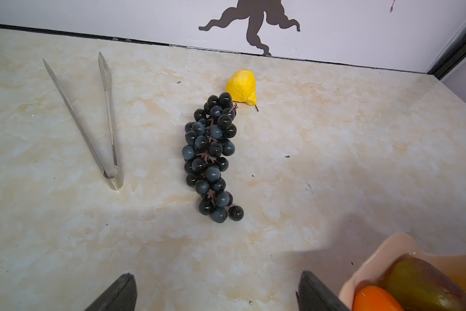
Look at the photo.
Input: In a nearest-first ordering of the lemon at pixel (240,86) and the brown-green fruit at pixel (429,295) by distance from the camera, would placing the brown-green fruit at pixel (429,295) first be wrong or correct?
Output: correct
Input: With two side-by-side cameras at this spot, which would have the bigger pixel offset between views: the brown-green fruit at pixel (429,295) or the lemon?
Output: the brown-green fruit
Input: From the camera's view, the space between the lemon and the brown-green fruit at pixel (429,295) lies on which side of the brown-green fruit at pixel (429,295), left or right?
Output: left
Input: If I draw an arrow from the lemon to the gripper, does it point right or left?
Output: left
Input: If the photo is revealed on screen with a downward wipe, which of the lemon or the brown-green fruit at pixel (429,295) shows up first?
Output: the lemon
